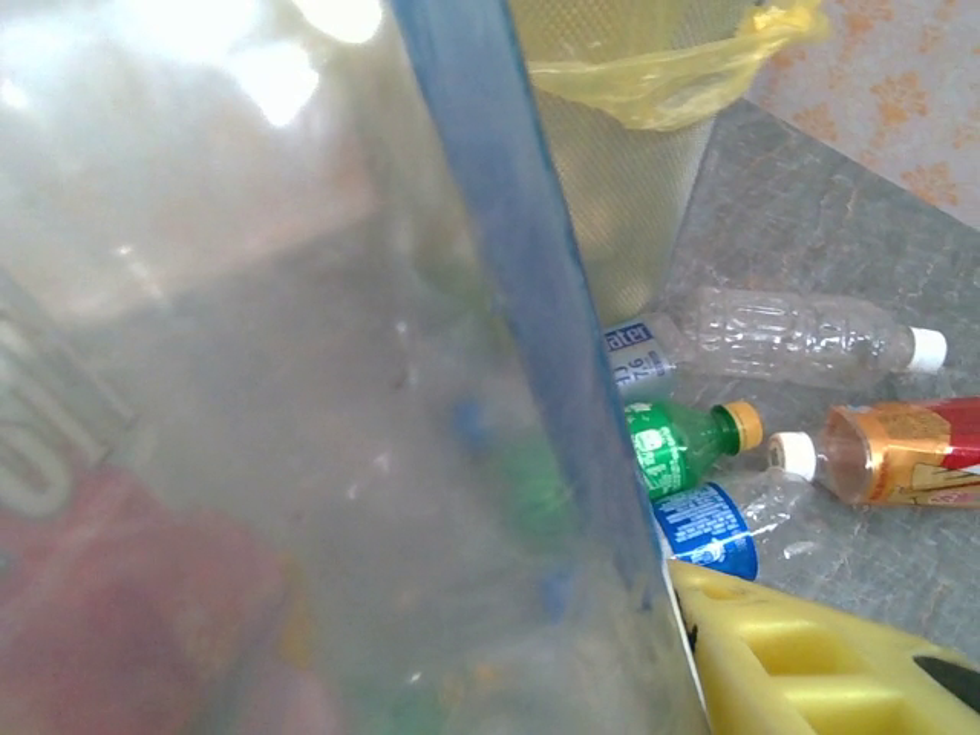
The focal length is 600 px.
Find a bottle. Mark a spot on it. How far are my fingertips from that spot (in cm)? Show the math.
Where the fingertips would meet: at (490, 591), depth ≈ 9.4 cm
Bottle: at (885, 452), depth ≈ 32.9 cm
Ahead = object depth − fingertip depth = 32.9 − 9.4 = 23.5 cm
Right of the fingertips ≈ 22.1 cm
Down from the fingertips ≈ 1.1 cm
Total distance = √(ahead² + right² + down²) = √(23.5² + 22.1² + 1.1²) = 32.3 cm
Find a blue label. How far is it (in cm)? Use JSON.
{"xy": [702, 524], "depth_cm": 30.7}
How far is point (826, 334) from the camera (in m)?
0.382
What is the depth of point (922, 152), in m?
0.588
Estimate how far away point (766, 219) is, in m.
0.538
